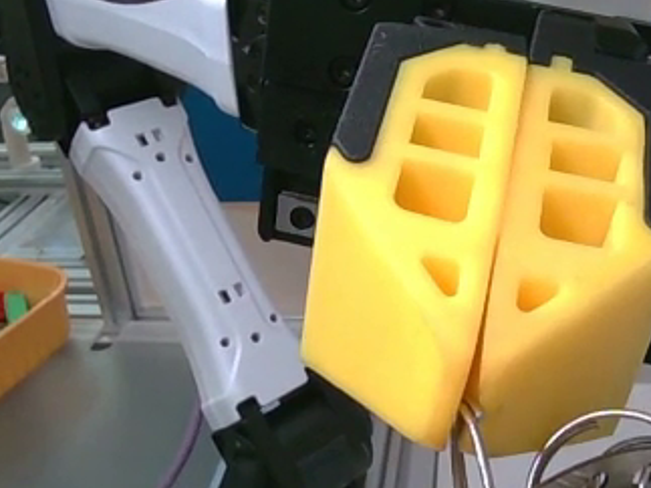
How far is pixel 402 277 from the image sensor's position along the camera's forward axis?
0.310ft

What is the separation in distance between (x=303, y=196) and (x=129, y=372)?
61.6cm

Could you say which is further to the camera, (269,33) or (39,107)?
(39,107)

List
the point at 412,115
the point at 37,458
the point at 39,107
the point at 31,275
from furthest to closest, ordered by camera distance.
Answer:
the point at 31,275, the point at 37,458, the point at 39,107, the point at 412,115

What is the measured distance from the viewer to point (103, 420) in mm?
692

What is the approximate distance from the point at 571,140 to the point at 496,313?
35 mm

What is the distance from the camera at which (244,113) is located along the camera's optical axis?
12.60 inches

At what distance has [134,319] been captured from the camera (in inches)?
32.90

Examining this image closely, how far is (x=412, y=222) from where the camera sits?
10.1 centimetres

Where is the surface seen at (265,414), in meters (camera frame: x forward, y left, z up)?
(0.449, 0.034, -0.096)

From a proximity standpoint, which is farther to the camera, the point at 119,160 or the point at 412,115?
the point at 119,160

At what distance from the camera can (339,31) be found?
0.153m

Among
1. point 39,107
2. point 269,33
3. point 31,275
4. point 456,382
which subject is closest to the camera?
point 456,382

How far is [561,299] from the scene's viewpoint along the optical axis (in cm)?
9.3

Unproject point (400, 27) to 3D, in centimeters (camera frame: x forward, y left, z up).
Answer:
(13.1, -1.2, 3.6)

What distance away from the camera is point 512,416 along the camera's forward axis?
93 millimetres

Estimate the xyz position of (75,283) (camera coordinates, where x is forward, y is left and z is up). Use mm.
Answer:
(919, 284, -45)

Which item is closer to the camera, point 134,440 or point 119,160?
point 119,160

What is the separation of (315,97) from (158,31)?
220mm

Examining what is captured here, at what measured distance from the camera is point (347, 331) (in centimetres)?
10.5

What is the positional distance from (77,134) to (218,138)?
26.7 centimetres

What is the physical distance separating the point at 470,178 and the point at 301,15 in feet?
0.207

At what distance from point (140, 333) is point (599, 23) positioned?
726 millimetres
